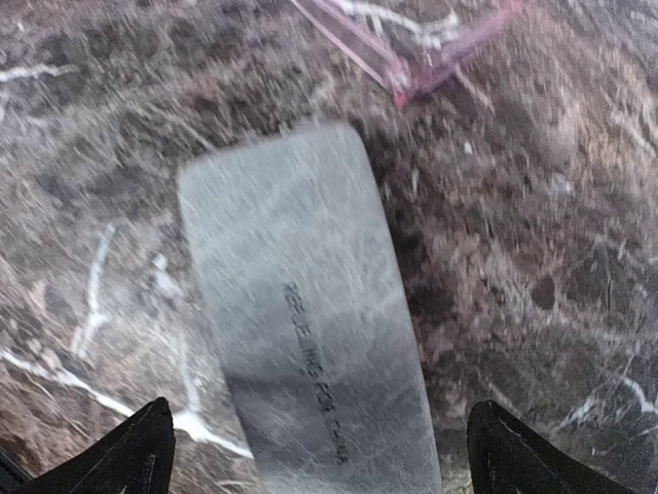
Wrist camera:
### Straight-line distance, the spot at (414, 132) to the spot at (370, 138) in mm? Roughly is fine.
The segment joining the spot at (414, 132) and the spot at (370, 138) has a length of 21 mm.

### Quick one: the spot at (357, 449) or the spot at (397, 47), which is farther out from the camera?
Between the spot at (397, 47) and the spot at (357, 449), the more distant from the lens is the spot at (397, 47).

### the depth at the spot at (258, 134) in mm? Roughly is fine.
From where the picture was taken, the spot at (258, 134) is about 147 mm away.

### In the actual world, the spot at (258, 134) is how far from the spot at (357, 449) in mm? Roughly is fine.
The Euclidean distance from the spot at (258, 134) to the spot at (357, 449) measures 131 mm.

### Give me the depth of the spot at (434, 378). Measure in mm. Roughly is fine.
The z-distance from the camera to the spot at (434, 378) is 144 mm.

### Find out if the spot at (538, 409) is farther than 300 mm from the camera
no

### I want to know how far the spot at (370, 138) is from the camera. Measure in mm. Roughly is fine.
The picture puts the spot at (370, 138) at a depth of 147 mm.

